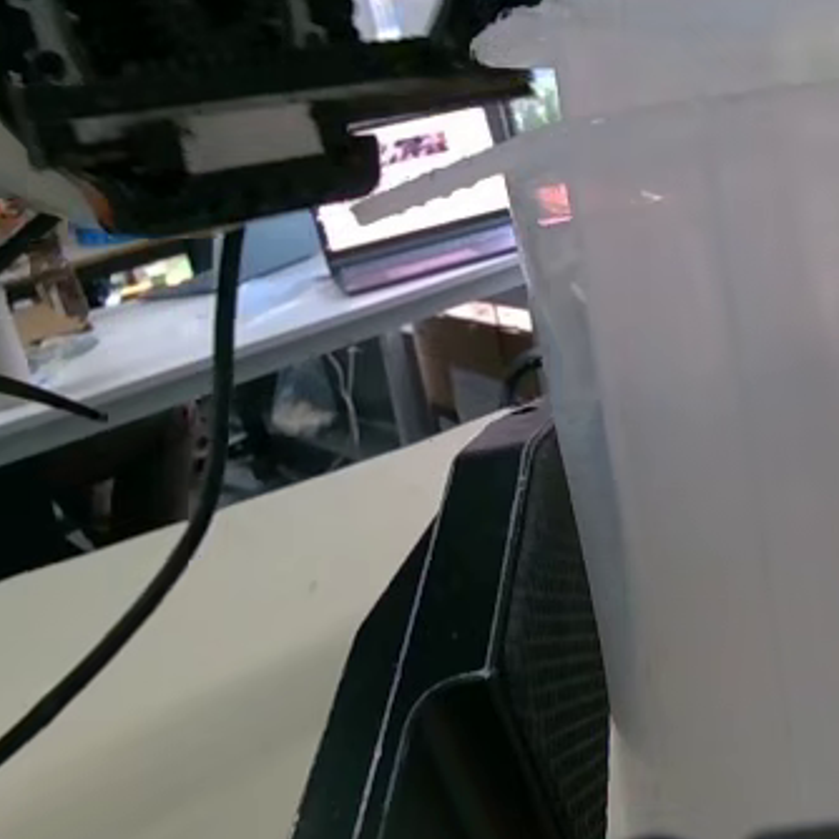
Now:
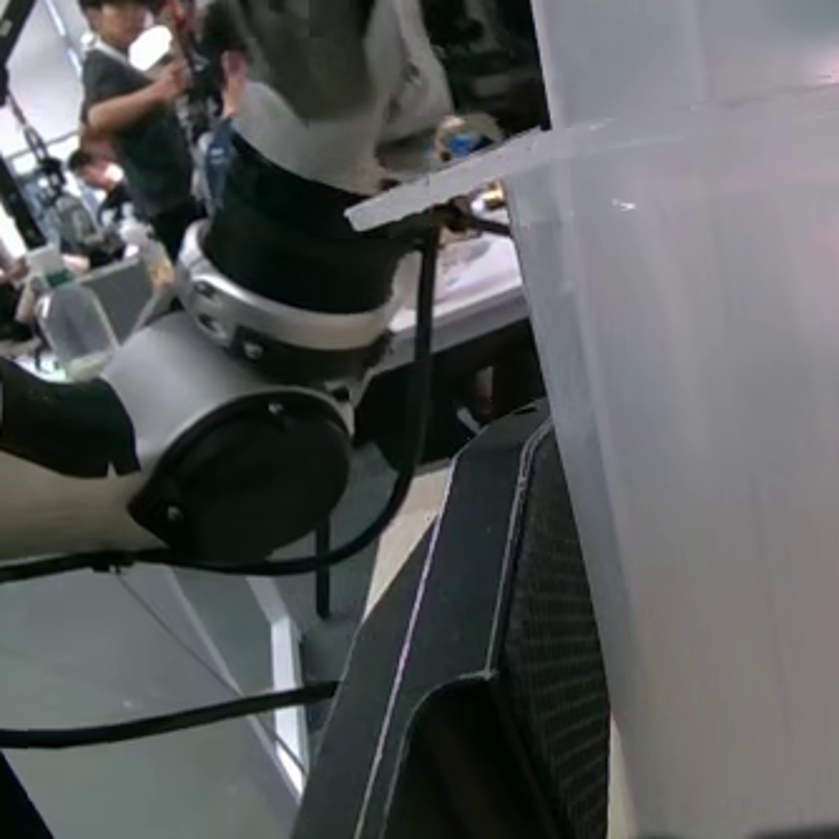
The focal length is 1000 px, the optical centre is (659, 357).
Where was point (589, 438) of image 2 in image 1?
moved
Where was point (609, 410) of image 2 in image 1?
moved
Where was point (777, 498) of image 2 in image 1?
moved
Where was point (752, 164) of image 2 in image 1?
moved
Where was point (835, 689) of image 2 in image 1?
moved
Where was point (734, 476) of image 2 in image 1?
moved
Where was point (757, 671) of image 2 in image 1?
moved
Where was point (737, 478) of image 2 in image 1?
moved
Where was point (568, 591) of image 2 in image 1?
on the gripper
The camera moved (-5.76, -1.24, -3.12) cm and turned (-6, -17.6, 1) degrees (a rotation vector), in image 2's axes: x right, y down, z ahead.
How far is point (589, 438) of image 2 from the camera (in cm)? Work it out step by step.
Match in image 1: it moved, so can't triangulate
Estimated depth ≈ 7.8 cm
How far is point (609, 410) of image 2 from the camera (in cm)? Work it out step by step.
Match in image 1: it moved, so can't triangulate
Estimated depth ≈ 7.6 cm
